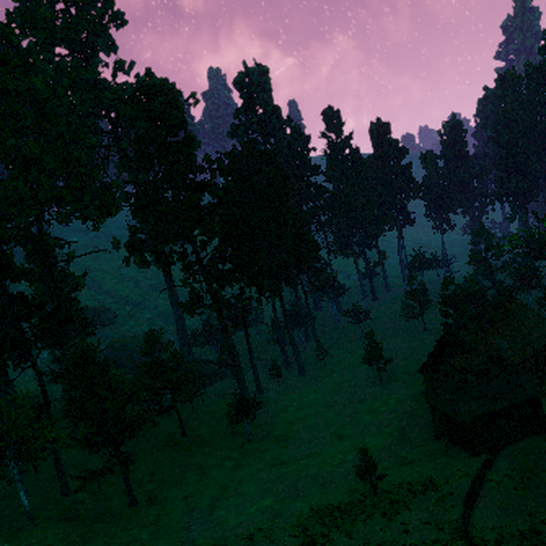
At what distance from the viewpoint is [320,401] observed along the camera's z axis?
5759 centimetres

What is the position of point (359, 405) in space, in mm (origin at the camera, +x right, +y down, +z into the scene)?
(9070, 13891, 52530)

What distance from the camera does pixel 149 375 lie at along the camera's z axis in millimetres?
51492

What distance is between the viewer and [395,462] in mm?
39153

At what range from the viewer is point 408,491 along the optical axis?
3428 centimetres

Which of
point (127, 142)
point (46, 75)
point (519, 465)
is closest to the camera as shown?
point (519, 465)

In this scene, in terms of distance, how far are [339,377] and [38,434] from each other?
36.6 m

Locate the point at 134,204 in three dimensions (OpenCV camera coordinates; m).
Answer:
(-13.34, -6.37, 52.80)

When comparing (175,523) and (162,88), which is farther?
(162,88)

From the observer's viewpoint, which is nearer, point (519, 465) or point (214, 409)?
point (519, 465)

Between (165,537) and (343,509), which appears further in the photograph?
(165,537)

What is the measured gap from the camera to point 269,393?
6275 cm

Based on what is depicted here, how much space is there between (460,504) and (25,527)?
32622mm

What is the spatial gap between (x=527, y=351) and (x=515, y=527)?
849 inches

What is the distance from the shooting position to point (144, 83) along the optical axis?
2132 inches

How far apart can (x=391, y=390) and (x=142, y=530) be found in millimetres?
28480

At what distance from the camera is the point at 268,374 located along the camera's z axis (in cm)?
7214

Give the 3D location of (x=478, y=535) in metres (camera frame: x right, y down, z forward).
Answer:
(11.68, 14.97, 27.76)

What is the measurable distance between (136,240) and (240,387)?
18.9m

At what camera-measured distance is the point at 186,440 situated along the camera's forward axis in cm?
5171

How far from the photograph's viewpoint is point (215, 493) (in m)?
42.6

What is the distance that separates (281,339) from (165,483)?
1204 inches

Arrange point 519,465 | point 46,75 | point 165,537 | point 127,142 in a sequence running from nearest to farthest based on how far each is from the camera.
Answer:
point 519,465 < point 165,537 < point 127,142 < point 46,75
